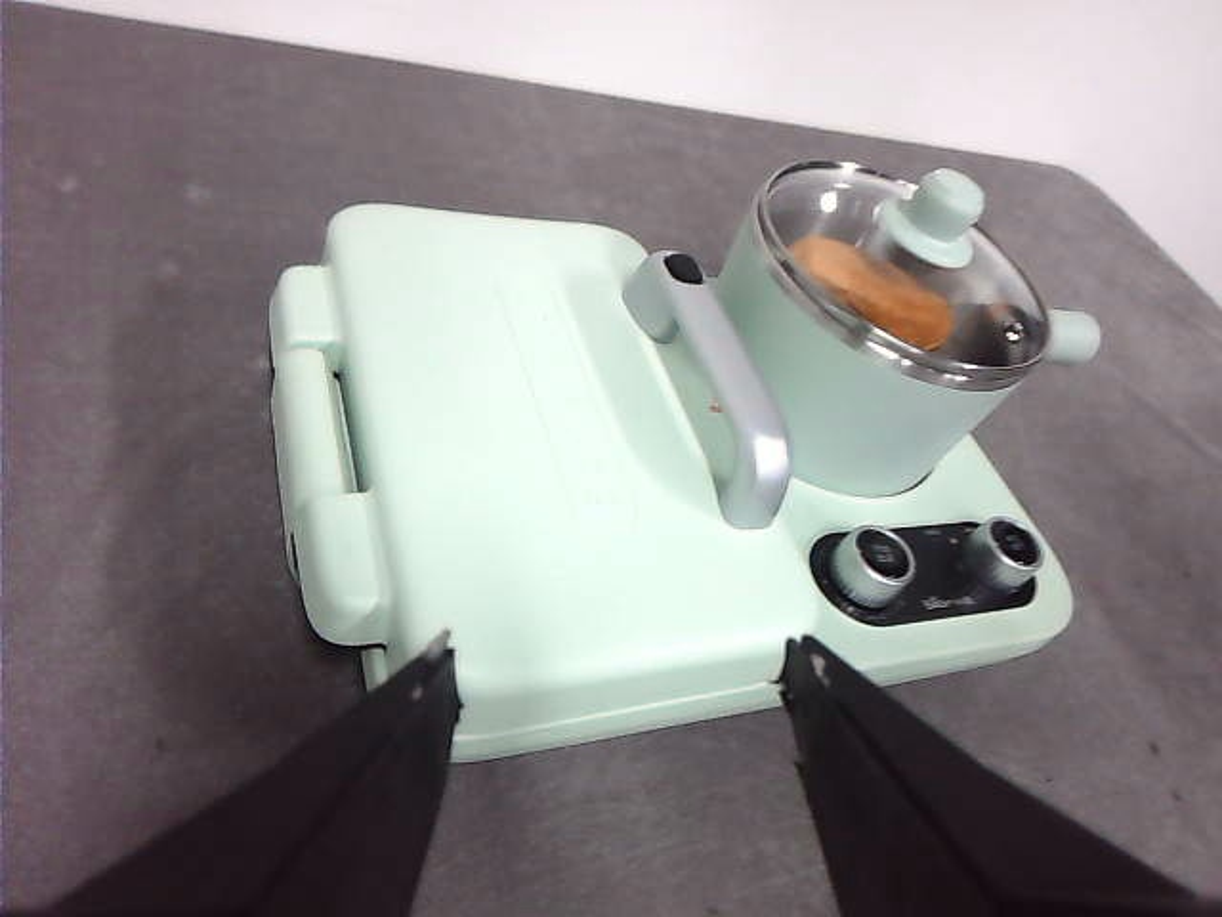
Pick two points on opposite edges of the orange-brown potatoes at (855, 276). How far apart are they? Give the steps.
Physical size: about 8.4 cm
Opposite edges: (800, 241), (948, 335)
Size in the image = sqrt((948 - 800)^2 + (335 - 241)^2) = 175 px
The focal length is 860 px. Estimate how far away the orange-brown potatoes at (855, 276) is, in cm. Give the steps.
Depth = focal length * physical size / size in the image = 860 * 8.4 / 175 = 41.3 cm
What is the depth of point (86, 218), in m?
0.463
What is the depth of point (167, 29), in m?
0.603
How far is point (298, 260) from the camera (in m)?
0.498
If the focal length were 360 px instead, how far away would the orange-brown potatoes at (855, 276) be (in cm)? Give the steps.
Depth = focal length * physical size / size in the image = 360 * 8.4 / 175 = 17.3 cm
